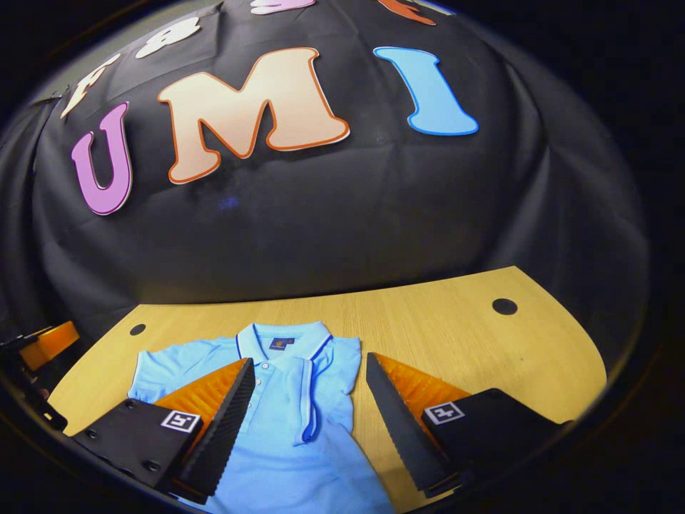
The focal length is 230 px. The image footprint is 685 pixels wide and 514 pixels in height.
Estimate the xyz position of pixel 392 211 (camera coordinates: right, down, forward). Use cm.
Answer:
(10.0, -9.9, 43.0)

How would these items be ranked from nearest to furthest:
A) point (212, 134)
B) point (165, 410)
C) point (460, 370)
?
point (165, 410) → point (460, 370) → point (212, 134)

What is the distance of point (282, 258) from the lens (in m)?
0.453

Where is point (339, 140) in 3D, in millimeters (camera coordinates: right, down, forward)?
(2, -239, 363)

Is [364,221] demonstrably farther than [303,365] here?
Yes

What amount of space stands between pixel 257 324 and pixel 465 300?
41.7cm

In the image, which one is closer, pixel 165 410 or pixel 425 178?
pixel 165 410

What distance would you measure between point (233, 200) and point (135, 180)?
24.9cm

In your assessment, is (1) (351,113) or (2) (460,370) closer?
(2) (460,370)

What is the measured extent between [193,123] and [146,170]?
0.149m

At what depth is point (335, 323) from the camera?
40.5 centimetres

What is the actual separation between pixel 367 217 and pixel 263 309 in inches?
12.26

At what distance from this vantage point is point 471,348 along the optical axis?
11.27 inches

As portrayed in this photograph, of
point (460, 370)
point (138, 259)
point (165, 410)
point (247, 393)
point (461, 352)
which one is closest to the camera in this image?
point (165, 410)

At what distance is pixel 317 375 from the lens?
0.281 metres

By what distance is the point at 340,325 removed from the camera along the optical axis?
398mm

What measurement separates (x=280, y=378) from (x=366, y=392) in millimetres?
124

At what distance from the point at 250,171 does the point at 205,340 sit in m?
0.381

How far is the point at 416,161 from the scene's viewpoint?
1.280 feet

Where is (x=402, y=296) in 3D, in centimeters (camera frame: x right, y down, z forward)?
(12.6, 9.1, 45.2)

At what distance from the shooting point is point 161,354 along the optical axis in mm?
306

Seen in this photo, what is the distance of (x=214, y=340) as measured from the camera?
35.8 cm

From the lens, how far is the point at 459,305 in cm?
39.3
